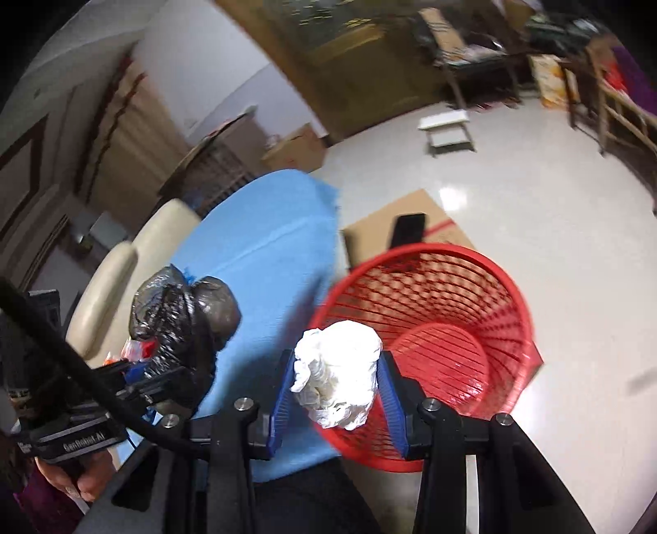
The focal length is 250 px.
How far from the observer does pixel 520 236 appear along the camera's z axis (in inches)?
29.65

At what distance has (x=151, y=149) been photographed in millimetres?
2169

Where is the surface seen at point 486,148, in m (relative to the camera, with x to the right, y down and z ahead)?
(0.896, -0.821, 1.094)

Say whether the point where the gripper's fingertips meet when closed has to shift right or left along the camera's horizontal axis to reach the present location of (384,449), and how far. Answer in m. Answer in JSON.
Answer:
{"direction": "right", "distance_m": 0.045}

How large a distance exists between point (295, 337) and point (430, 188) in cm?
120.0

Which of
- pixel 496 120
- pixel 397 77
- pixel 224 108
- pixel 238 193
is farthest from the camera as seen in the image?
pixel 224 108

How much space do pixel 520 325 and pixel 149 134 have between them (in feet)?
11.597

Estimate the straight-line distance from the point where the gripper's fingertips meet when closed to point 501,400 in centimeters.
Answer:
16.5

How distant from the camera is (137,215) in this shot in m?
2.970

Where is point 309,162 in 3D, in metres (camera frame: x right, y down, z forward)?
(-0.209, -1.155, 2.088)

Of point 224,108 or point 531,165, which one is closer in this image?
point 531,165

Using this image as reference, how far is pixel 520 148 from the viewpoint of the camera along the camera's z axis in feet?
3.110

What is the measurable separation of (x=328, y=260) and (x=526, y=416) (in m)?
0.658

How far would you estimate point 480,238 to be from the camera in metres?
0.858

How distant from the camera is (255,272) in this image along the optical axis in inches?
13.76

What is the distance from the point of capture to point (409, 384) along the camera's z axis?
0.083m

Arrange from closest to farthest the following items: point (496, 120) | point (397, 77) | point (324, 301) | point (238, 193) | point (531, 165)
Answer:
point (324, 301) → point (238, 193) → point (531, 165) → point (496, 120) → point (397, 77)

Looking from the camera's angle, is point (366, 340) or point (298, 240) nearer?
point (366, 340)

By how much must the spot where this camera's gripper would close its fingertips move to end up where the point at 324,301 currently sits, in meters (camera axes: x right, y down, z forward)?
(-0.010, -0.022, 0.171)

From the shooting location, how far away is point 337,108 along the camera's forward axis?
2.009 meters

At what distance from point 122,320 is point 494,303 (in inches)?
42.49

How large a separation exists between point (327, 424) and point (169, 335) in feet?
0.359

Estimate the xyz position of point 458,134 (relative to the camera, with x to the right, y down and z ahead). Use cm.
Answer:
(71.8, -88.7, 111.4)

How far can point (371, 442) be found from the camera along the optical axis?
0.665 feet

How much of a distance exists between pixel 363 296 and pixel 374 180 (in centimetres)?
139.2

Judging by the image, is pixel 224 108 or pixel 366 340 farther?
pixel 224 108

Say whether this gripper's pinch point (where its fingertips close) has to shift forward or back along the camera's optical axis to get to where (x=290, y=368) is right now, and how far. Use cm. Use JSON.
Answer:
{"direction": "back", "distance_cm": 3.2}
